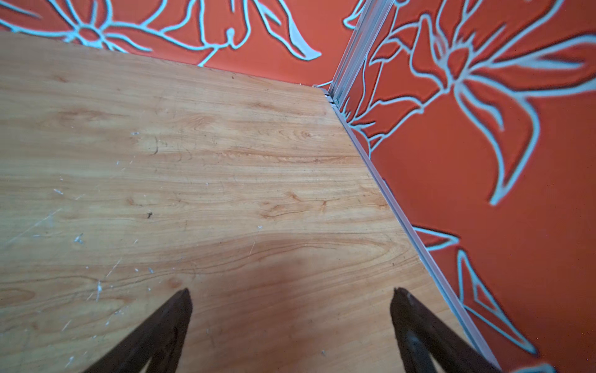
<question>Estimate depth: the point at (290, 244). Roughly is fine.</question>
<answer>around 21 cm</answer>
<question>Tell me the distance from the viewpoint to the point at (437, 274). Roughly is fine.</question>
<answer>around 30 cm</answer>
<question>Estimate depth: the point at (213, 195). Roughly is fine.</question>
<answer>around 22 cm</answer>
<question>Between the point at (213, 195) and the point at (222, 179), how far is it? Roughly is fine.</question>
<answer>around 2 cm</answer>
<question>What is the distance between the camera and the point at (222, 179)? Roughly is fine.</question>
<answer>around 23 cm</answer>
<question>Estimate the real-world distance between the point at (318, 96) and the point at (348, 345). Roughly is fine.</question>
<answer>around 39 cm</answer>
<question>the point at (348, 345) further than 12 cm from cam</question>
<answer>yes</answer>
